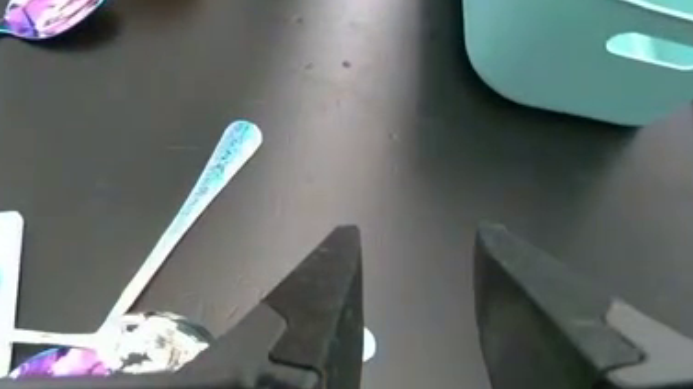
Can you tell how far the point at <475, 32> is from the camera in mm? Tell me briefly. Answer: About 378 mm.
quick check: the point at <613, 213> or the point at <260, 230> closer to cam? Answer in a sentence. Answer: The nearer one is the point at <260, 230>.
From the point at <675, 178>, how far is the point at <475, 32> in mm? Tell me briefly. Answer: 172 mm or so.
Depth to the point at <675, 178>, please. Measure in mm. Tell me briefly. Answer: Somewhere near 404 mm.
